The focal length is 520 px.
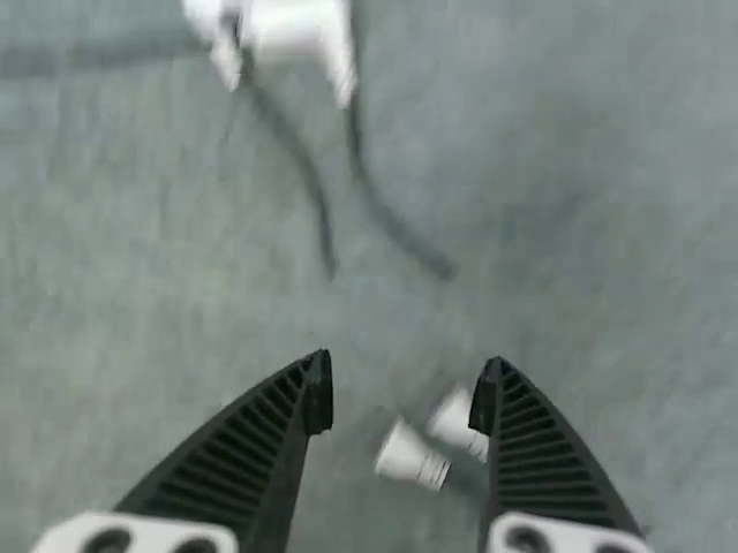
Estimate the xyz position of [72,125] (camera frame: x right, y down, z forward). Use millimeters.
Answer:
(-164, -81, 277)

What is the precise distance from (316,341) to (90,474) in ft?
0.447

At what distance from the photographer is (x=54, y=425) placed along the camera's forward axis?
0.894ft

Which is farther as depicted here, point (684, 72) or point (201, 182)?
point (684, 72)

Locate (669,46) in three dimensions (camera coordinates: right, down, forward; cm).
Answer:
(18.0, -14.3, 32.4)

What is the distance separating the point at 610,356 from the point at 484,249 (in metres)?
0.100

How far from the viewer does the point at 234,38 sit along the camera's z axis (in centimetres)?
28.9

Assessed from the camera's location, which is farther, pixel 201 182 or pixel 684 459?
pixel 684 459

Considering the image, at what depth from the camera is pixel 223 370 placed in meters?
0.283

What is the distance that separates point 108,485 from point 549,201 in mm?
291

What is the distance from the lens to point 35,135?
27.4 centimetres

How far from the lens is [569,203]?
1.020 feet

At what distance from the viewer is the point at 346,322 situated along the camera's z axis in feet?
0.956

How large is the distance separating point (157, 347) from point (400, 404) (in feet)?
0.447

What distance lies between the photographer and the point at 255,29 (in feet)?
0.954

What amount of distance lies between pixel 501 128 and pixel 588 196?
0.219 ft

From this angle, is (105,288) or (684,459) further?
(684,459)

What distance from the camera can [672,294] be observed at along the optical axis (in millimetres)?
318

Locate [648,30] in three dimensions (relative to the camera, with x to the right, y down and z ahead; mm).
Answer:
(166, -153, 323)

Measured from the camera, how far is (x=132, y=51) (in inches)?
11.12

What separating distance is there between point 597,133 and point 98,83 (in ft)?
0.934
